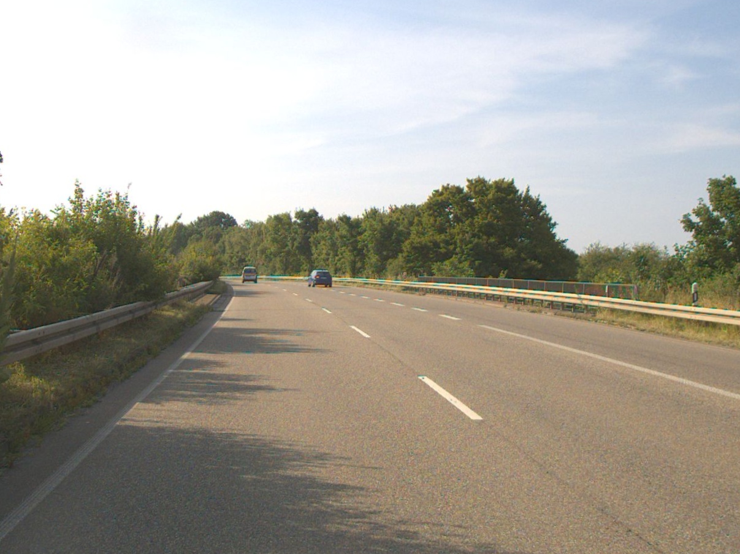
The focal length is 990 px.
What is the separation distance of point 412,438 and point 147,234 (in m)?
13.0

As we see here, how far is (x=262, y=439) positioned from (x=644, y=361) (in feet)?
33.9

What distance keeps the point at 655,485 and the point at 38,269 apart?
8.34 meters

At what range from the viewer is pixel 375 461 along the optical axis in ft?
26.4

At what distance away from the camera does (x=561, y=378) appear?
14.2 metres

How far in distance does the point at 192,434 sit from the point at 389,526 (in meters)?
3.55

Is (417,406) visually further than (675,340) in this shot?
No

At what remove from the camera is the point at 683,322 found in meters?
26.8

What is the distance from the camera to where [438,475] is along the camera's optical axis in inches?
293

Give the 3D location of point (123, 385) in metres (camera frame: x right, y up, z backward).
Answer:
(-3.22, -1.36, -12.79)

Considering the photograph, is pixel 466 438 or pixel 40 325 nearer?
pixel 466 438

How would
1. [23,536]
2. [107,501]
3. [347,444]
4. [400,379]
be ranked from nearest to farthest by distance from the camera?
[23,536] → [107,501] → [347,444] → [400,379]

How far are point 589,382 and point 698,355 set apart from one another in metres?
6.24

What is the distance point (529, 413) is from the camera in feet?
35.5

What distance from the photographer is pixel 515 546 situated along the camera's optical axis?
5655mm

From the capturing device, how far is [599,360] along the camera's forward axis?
676 inches

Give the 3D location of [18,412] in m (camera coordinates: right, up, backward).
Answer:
(-3.07, -1.14, -8.48)

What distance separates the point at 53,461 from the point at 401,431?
10.8 ft

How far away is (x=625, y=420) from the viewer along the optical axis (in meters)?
10.5

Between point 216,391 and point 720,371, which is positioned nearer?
point 216,391

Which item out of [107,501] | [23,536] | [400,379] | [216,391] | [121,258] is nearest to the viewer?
[23,536]

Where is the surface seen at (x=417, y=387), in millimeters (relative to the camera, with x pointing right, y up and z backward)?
(616, -1369, -12988)

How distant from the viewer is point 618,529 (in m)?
6.10
